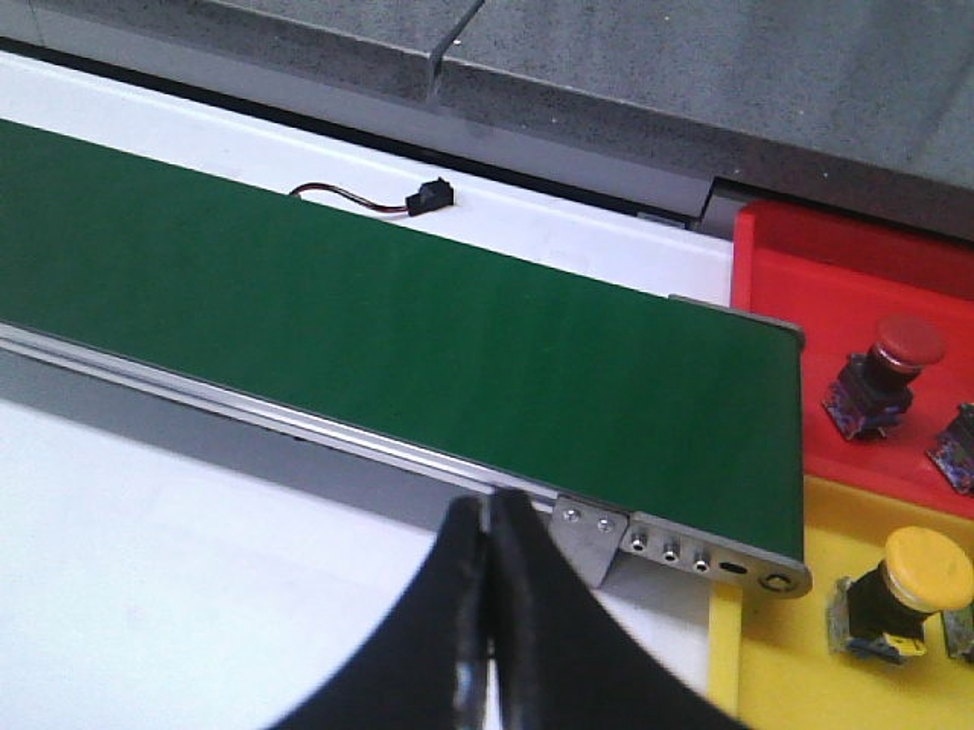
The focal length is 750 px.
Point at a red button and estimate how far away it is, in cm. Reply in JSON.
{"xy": [910, 341], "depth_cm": 41.7}
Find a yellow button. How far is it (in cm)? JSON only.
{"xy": [929, 569], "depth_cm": 32.5}
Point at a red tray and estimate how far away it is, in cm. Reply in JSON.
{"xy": [824, 272], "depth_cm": 57.5}
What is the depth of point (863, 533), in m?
0.413
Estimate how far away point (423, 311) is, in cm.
40.7
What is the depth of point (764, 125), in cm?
53.3
